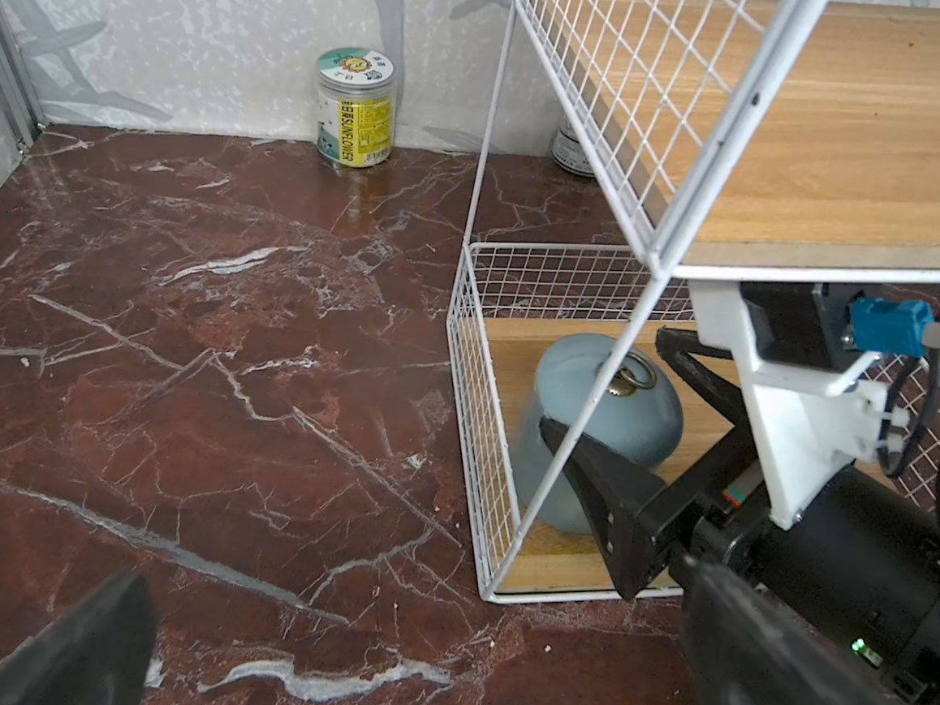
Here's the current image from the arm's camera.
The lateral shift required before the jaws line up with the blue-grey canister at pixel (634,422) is 11.1 cm to the right.
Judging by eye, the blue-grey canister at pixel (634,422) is 27.9 cm from the camera.
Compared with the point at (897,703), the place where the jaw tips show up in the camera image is higher.
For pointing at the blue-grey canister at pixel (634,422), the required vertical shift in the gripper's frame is down.
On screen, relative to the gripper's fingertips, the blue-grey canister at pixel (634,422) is higher.
